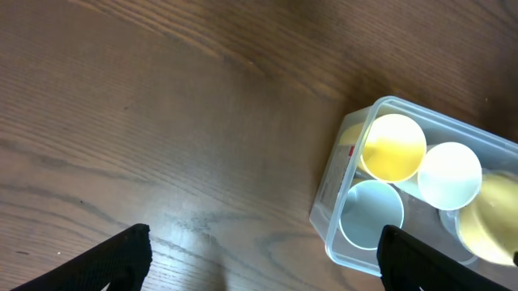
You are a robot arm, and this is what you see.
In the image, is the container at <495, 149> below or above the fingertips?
In the image, the container at <495, 149> is above the fingertips.

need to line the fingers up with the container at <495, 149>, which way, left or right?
Pretty sure it's right.

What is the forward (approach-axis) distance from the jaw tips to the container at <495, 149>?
Approx. 20.7 cm.

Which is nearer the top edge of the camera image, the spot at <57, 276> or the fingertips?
The fingertips are nearer the top of the camera image than the spot at <57, 276>.

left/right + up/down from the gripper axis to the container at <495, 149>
Move the gripper 28.0 cm to the right and 6.7 cm down.

